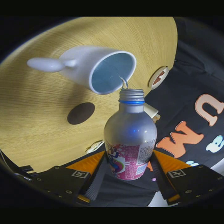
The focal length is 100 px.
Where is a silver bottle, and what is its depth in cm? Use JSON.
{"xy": [130, 136], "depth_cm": 10.0}
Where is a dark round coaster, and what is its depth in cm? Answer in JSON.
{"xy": [81, 113], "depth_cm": 28.5}
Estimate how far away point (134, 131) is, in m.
0.10
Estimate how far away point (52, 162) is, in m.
0.27
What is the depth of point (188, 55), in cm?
64.2
